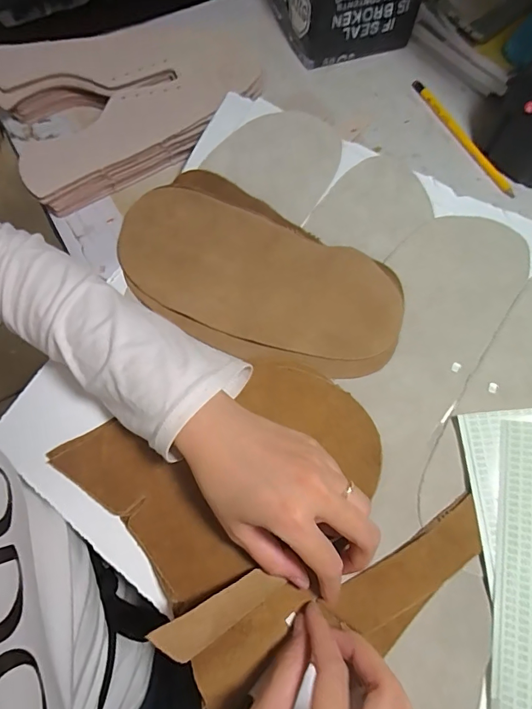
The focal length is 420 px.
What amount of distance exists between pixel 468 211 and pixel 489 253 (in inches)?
1.69

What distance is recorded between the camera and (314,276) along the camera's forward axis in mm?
340

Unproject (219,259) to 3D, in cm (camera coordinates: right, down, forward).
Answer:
(-4.0, -8.2, 36.0)

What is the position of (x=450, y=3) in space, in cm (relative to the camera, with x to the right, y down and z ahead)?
(20.2, -38.5, 46.0)

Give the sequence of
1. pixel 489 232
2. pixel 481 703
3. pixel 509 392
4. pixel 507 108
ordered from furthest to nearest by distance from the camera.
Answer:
pixel 507 108 > pixel 489 232 > pixel 509 392 > pixel 481 703

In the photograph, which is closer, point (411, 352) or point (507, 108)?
point (411, 352)

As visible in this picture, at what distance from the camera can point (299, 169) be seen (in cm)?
37.3

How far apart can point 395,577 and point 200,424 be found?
162 mm

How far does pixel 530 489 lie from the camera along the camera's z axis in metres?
0.278

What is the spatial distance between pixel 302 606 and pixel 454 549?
107 millimetres

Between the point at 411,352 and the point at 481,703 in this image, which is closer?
the point at 481,703

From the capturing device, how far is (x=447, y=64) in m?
0.490

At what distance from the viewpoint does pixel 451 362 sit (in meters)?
0.331

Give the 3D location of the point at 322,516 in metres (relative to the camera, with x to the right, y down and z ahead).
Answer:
(0.032, 0.091, 0.236)

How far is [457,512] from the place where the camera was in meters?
0.288

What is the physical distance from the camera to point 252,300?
346 mm

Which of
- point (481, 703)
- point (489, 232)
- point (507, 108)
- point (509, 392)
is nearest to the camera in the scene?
point (481, 703)

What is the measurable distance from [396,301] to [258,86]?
0.273 m

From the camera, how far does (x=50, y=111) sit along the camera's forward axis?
43.8 cm

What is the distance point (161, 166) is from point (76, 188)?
0.086 m

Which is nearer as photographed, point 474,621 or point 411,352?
point 474,621

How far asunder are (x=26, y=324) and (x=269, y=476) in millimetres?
200

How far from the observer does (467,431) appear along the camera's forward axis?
11.99 inches
